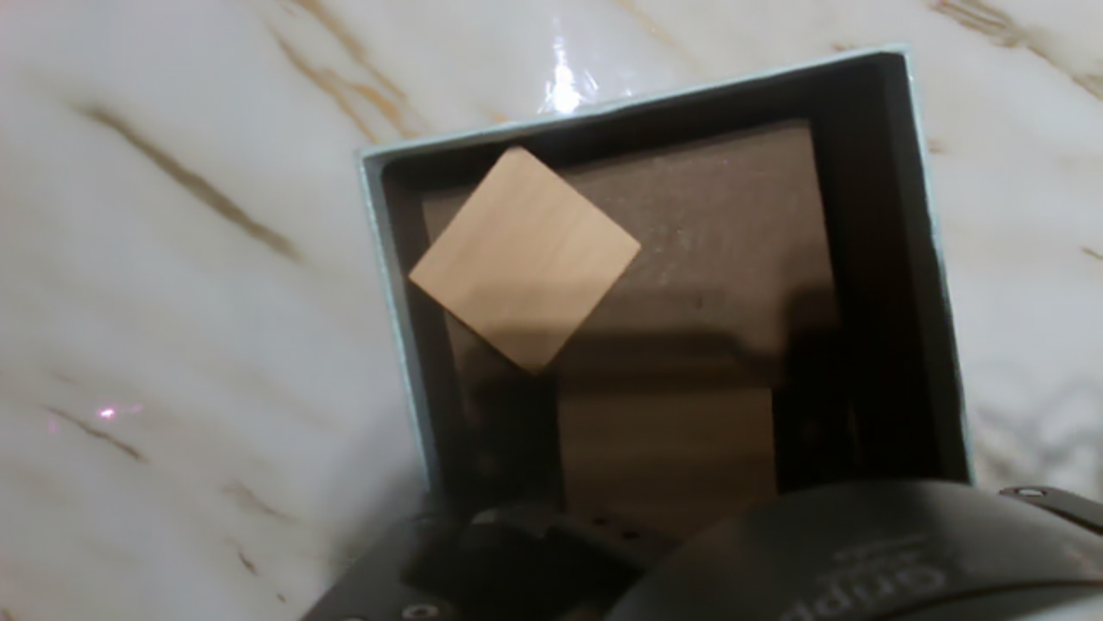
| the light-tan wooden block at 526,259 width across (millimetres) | 47 |
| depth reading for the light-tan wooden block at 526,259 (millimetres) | 223 |
